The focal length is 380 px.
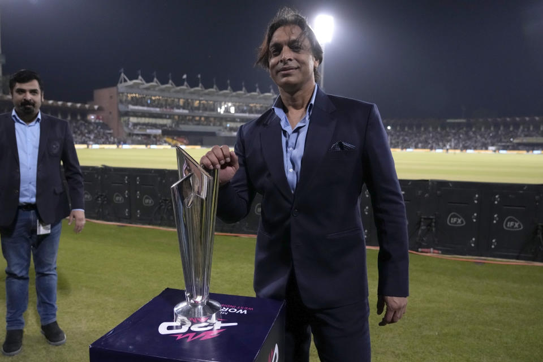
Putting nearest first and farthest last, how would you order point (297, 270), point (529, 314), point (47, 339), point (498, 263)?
point (297, 270), point (47, 339), point (529, 314), point (498, 263)

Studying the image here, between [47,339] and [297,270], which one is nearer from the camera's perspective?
[297,270]

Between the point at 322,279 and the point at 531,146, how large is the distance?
7927 centimetres

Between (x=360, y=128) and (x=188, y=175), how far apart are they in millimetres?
863

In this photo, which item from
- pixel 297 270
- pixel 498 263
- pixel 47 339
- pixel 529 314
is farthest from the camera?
pixel 498 263

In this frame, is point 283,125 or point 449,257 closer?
point 283,125

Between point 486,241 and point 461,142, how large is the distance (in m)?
73.2

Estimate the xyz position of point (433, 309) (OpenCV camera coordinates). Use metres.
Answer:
(1.75, 1.38, 4.11)

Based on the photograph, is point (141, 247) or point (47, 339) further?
point (141, 247)

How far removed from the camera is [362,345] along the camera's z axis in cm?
166

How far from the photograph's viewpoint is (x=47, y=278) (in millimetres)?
3262

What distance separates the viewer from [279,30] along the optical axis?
1.67m

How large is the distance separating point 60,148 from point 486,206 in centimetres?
594

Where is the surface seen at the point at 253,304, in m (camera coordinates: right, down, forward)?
(-0.06, 0.41, 1.28)

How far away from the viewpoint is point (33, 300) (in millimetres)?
4320

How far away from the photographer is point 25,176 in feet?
10.2

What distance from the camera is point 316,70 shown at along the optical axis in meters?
1.88

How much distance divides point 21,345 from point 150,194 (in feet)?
16.0

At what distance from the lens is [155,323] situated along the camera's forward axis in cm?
111

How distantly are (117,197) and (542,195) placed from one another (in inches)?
309

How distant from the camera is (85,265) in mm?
5453

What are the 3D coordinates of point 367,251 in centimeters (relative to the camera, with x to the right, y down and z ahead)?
(158, 116, 628)

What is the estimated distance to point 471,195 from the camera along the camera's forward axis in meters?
6.11
